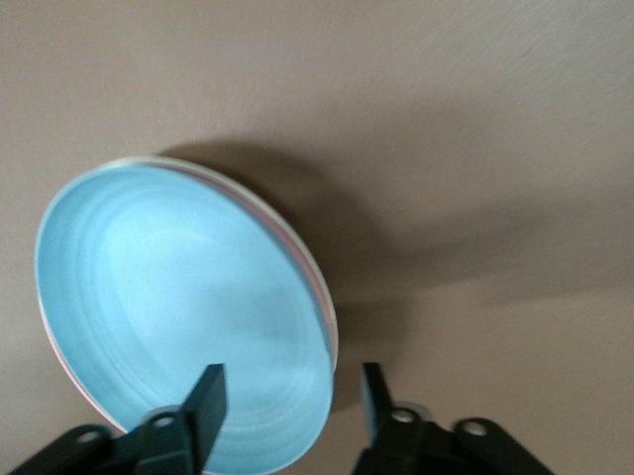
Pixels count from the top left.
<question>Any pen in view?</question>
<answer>no</answer>
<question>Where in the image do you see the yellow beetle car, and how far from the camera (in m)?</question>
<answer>No yellow beetle car in view, so I can't say.</answer>
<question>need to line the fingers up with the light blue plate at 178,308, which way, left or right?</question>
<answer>left</answer>
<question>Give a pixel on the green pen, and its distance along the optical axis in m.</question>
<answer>This photo doesn't show any green pen.</answer>
